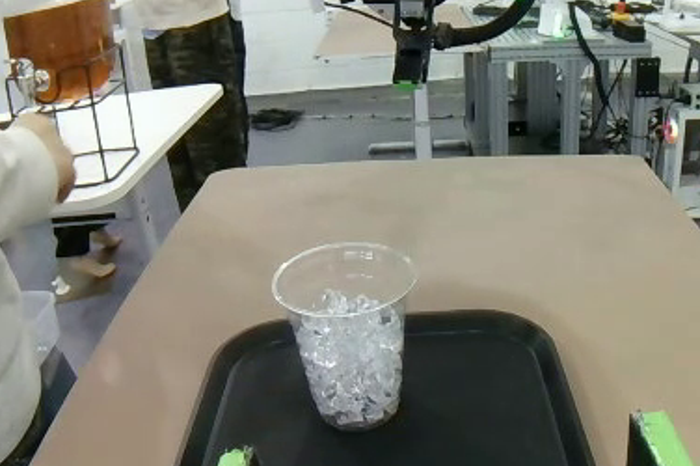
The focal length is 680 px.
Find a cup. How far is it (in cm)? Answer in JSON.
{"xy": [347, 336], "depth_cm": 39.8}
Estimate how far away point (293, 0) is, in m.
3.669
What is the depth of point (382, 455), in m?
0.429
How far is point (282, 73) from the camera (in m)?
3.875
